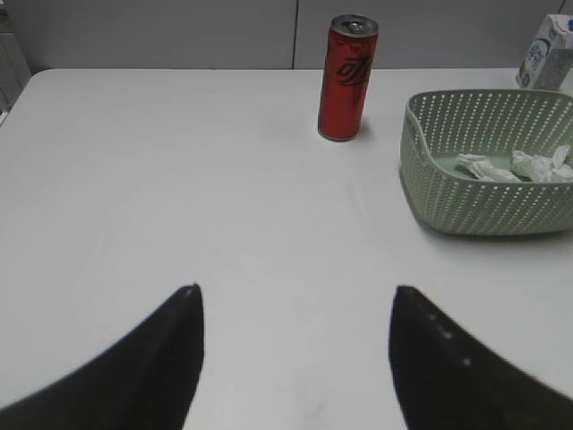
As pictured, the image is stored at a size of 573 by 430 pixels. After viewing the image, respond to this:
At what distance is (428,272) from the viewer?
0.440 m

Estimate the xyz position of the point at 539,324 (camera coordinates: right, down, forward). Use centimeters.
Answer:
(22.9, 11.2, 40.5)

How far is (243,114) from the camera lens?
0.618 meters

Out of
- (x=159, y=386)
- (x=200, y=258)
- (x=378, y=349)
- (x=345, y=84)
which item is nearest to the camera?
(x=159, y=386)

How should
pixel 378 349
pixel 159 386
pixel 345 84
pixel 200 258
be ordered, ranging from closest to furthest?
1. pixel 159 386
2. pixel 378 349
3. pixel 200 258
4. pixel 345 84

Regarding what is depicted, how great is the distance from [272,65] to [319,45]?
8.2 centimetres

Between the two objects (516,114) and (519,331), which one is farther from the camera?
(516,114)

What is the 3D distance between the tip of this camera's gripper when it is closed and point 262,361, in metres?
0.266

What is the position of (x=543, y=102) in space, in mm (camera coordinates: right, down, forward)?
(303, -119, 528)

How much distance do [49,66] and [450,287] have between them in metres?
0.653

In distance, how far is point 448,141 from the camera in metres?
0.562

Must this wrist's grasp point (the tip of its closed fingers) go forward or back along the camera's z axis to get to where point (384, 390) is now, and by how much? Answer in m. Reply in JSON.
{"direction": "forward", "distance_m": 0.235}

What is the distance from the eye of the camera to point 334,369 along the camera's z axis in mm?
364

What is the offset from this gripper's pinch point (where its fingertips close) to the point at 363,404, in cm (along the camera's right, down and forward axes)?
(5.5, 12.5, 22.6)

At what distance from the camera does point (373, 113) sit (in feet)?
2.095

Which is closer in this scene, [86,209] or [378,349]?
[378,349]

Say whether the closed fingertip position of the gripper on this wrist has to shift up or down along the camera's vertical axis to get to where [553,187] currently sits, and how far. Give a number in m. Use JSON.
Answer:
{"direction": "up", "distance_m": 0.046}

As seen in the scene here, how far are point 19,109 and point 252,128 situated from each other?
0.315m

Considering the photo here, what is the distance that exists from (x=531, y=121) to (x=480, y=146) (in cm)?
6.3

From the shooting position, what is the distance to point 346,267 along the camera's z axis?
43.9 centimetres

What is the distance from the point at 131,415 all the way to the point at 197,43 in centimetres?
68.4

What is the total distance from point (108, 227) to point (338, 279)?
0.242 meters

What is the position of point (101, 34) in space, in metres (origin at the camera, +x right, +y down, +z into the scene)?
(-0.278, -0.249, 0.657)

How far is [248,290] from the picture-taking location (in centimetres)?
41.3

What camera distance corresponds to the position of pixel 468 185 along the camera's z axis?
15.79 inches

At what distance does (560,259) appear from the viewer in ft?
1.515

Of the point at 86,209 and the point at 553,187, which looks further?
the point at 86,209
